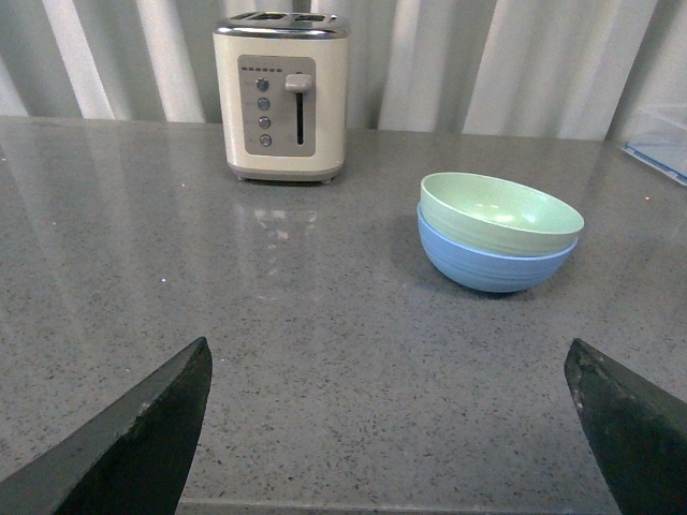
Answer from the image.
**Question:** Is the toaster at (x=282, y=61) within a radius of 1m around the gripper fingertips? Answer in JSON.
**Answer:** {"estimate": true}

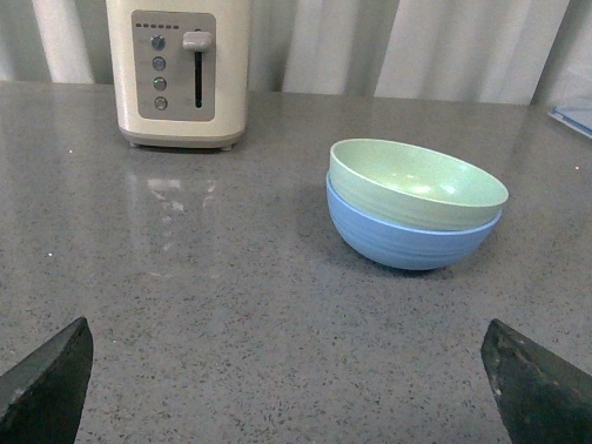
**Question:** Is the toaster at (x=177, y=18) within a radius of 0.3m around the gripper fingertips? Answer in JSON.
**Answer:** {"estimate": false}

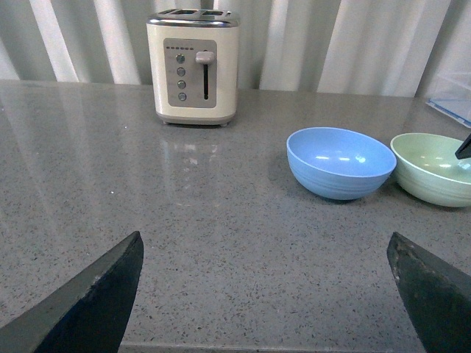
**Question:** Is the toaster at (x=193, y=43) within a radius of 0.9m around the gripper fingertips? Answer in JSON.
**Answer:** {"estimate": true}

